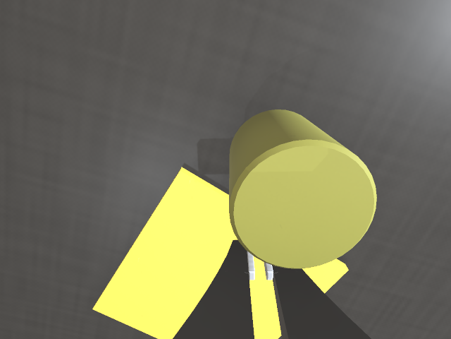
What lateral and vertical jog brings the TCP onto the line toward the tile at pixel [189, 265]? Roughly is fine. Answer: Left by 3 centimetres; down by 2 centimetres.
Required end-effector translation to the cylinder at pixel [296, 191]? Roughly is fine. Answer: Right by 1 centimetre; up by 4 centimetres; back by 3 centimetres.
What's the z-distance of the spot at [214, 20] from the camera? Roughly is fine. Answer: 10 centimetres.
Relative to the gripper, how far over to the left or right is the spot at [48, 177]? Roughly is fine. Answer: Left by 10 centimetres.
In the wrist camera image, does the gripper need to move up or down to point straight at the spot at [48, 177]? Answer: Up.
